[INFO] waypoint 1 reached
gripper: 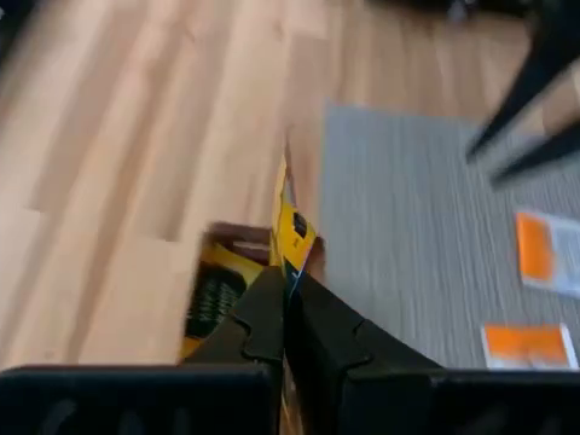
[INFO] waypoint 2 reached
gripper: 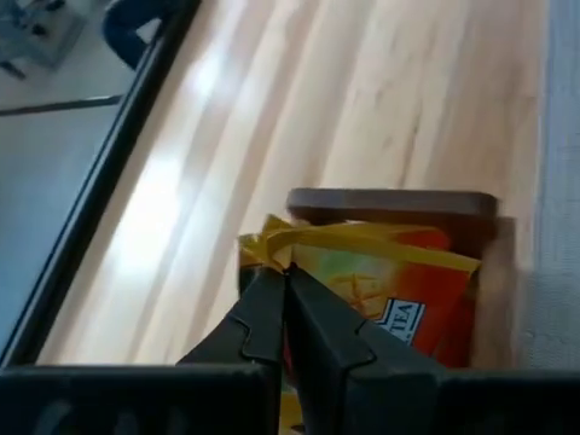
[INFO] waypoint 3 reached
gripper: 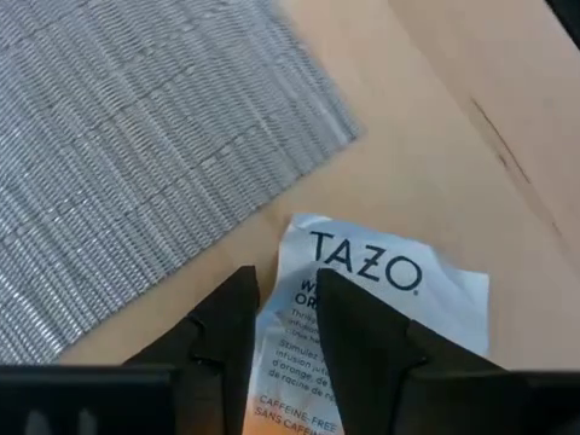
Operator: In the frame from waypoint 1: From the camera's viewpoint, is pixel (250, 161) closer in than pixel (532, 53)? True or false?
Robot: False
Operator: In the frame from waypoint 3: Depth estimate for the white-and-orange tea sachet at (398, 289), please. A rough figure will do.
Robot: About 108 mm.
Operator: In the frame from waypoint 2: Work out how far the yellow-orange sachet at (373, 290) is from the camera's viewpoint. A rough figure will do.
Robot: The camera is 121 mm from the yellow-orange sachet at (373, 290).
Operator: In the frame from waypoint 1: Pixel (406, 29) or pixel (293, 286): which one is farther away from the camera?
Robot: Pixel (406, 29), I'd say.
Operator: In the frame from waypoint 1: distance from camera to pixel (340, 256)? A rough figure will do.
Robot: It's about 284 mm away.
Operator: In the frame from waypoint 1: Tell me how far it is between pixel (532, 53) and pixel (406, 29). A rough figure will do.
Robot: Straight line: 220 mm.
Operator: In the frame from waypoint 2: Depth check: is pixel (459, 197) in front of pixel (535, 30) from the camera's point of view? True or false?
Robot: True
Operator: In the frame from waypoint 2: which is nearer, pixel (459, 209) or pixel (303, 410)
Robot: Going with pixel (303, 410).
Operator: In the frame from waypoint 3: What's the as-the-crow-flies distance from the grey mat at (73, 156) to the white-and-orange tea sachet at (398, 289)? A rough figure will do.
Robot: Looks like 90 mm.
